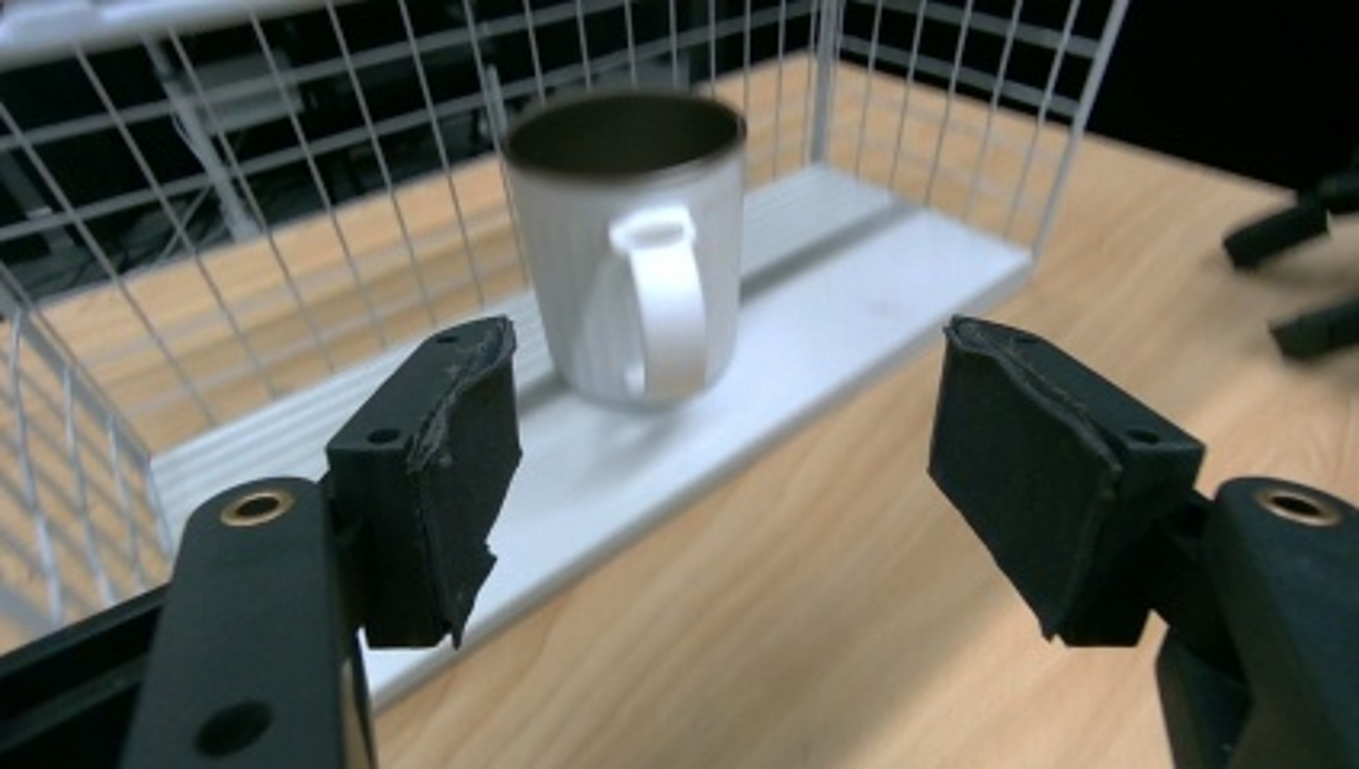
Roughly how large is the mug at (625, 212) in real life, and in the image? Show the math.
Real span ≈ 12.0 cm
Edges: (625, 91), (625, 402)
Span in pixels = 402 - 91 = 311 px
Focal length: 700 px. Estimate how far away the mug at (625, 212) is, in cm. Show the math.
Distance from the camera = focal length · real span / span in pixels = 700 · 12.0 / 311 = 27.0 cm
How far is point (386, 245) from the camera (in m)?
0.412
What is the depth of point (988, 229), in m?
0.406
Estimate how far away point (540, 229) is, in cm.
22.7
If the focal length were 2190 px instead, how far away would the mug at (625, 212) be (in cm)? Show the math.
Distance from the camera = focal length · real span / span in pixels = 2190 · 12.0 / 311 = 84.5 cm
